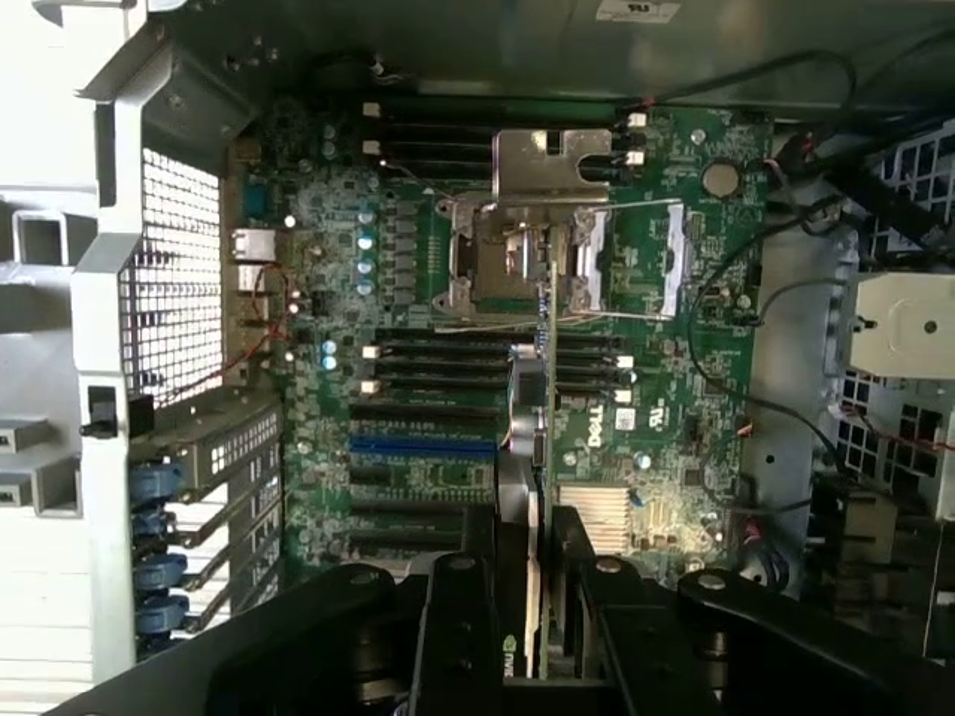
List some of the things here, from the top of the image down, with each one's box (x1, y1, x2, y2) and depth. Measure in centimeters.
1. black cable: [622, 49, 858, 112]; 26.3 cm
2. black cable: [297, 49, 385, 92]; 29.4 cm
3. green motherboard: [237, 98, 771, 582]; 35.8 cm

